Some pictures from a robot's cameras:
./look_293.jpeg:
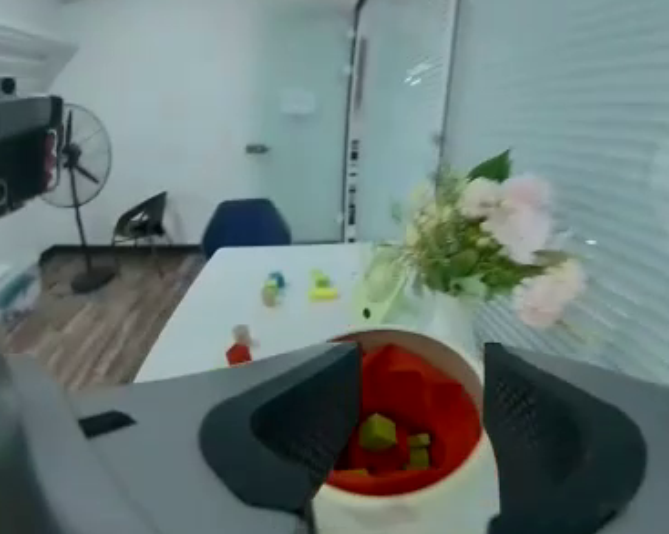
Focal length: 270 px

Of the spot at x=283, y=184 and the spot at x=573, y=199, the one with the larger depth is the spot at x=283, y=184.
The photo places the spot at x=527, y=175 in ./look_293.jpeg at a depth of 21.2cm.
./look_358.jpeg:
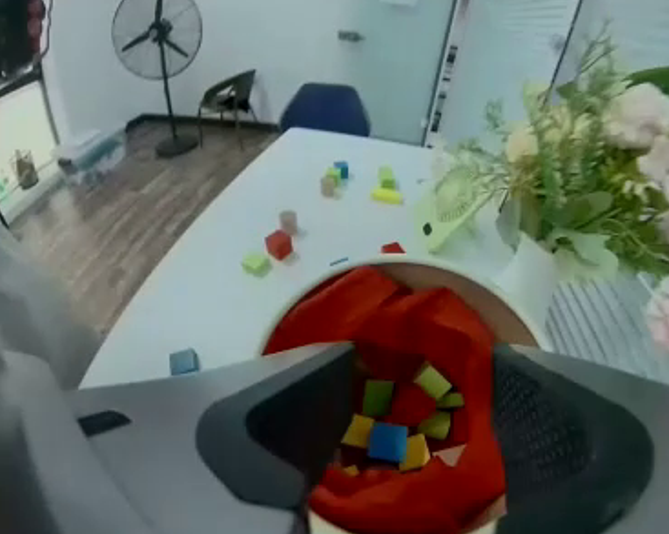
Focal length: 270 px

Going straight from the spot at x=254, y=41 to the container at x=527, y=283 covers 286.4cm.
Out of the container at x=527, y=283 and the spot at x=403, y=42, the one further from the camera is the spot at x=403, y=42.
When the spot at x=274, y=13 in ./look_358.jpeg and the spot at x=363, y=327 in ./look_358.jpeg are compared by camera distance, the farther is the spot at x=274, y=13 in ./look_358.jpeg.
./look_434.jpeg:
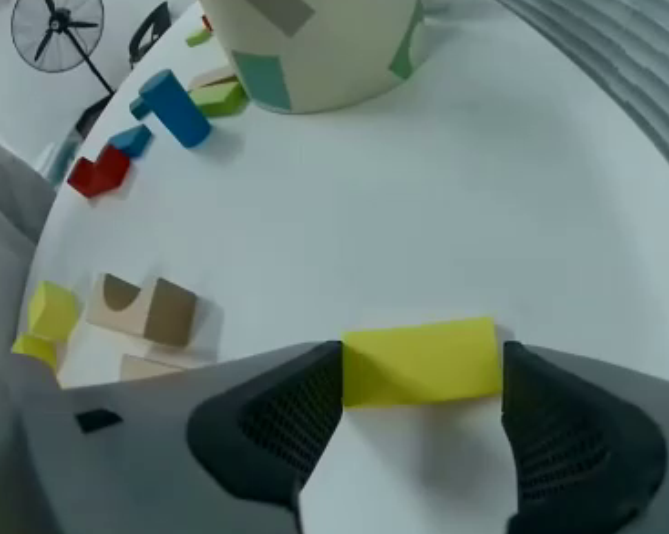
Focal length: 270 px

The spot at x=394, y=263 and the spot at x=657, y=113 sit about 28.6cm from each other.
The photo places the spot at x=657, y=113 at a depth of 11.1cm.
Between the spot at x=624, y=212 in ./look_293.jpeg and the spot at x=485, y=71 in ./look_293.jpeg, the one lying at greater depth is the spot at x=485, y=71 in ./look_293.jpeg.
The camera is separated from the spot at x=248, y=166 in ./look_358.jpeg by 65.5cm.
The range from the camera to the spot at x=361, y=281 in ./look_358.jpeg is 19.5cm.
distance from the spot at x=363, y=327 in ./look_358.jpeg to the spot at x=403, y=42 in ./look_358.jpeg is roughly 241.4cm
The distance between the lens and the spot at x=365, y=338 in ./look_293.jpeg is 30.0cm.
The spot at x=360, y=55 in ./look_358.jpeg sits 188.9cm from the camera.
